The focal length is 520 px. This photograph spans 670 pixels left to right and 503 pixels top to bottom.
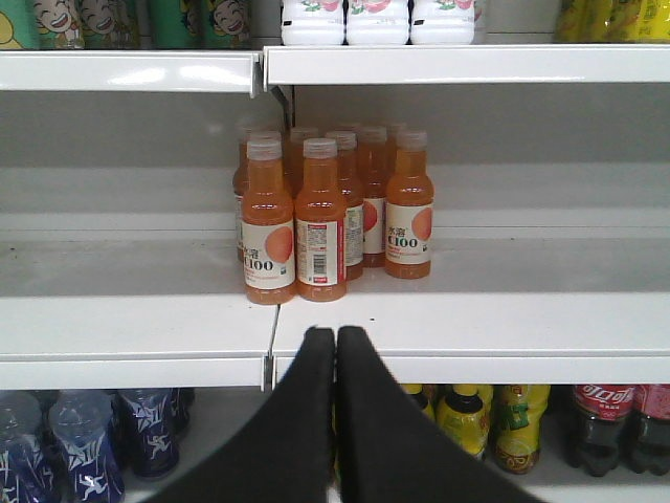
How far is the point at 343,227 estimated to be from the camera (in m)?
0.631

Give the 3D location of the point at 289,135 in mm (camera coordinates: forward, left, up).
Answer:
(734, 61, 140)

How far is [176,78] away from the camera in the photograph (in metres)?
0.439

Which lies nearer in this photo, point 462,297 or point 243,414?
point 462,297

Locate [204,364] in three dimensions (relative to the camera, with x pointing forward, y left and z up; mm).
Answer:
(538, 132, -134)

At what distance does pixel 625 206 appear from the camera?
0.848 metres

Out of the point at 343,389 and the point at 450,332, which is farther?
the point at 450,332

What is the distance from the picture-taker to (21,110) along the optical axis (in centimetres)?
79.1

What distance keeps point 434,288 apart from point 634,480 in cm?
42.6

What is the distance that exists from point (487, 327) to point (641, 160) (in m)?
0.448

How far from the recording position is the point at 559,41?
2.411ft

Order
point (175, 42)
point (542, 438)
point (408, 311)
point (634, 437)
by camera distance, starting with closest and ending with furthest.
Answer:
point (408, 311) < point (175, 42) < point (634, 437) < point (542, 438)

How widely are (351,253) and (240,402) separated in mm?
405

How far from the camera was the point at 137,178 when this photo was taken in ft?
2.728

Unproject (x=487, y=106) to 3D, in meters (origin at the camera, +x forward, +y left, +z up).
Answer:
(0.800, -0.237, 0.197)

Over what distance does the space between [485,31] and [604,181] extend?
316 millimetres

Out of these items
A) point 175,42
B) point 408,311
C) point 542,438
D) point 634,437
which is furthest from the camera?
point 542,438

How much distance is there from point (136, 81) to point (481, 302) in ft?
1.507

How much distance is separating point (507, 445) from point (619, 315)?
0.878 feet

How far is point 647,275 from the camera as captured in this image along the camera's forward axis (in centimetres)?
72.1

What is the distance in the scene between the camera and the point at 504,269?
74.2cm

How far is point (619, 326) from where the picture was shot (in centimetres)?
59.3

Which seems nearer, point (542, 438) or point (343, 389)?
point (343, 389)
